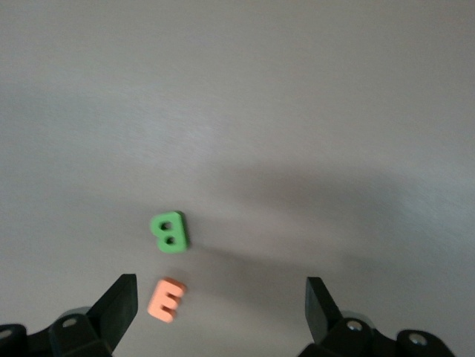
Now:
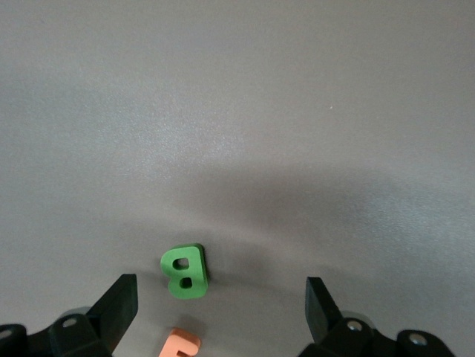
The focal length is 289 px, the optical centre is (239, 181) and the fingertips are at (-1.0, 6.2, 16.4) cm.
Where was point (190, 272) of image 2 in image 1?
[174, 233]
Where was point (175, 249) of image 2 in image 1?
[160, 215]
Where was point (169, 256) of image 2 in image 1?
[155, 221]
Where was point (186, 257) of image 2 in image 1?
[170, 221]
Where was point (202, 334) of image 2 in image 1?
[187, 280]
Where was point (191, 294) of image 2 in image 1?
[175, 249]
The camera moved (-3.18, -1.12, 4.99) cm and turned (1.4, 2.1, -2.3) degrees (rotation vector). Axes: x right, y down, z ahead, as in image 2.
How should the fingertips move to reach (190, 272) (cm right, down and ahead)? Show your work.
Match in image 1: (174, 233)
Lens distortion: small
Without the rotation = (174, 233) rotated by (-1.4, -2.1, 2.3) degrees = (160, 238)
Shift in y = 238 - 272 = -34 px
Pixels from centre = 238 - 181 = 57 px
Depth = (focal length · move down - pixels from centre · move ahead) / shift = (289 · (-1.12) - 57 · 4.99) / (-34) = (-323.68 - 284.43) / (-34) = -608.11 / (-34) = 17.9 cm
Right of the camera = (x - centre x) · depth / focal length = (190 - 239) · 17.9 / 289 = -3.0 cm
Down from the camera = (y - centre y) · depth / focal length = (272 - 181) · 17.9 / 289 = 5.6 cm
Offset = (right, down, depth) - fingertips = (-3.0, 5.6, 17.9) - (-1.0, 6.2, 16.4) = (-2.0, -0.6, 1.5) cm
Is that point where the fingertips would close? no
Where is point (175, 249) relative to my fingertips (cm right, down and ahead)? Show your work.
Match in image 1: (160, 215)
Lens distortion: small
Without the rotation = (160, 215) rotated by (-1.4, -2.1, 2.3) degrees = (147, 219)
Shift in y = 219 - 249 = -30 px
Pixels from centre = 219 - 181 = 38 px
Depth = (focal length · move down - pixels from centre · move ahead) / shift = (289 · (-1.12) - 38 · 4.99) / (-30) = (-323.68 - 189.62) / (-30) = -513.3 / (-30) = 17.1 cm
Right of the camera = (x - centre x) · depth / focal length = (175 - 239) · 17.1 / 289 = -3.8 cm
Down from the camera = (y - centre y) · depth / focal length = (249 - 181) · 17.1 / 289 = 4.0 cm
Offset = (right, down, depth) - fingertips = (-3.8, 4.0, 17.1) - (-1.0, 6.2, 16.4) = (-2.8, -2.2, 0.7) cm
Is that point where the fingertips would close? no
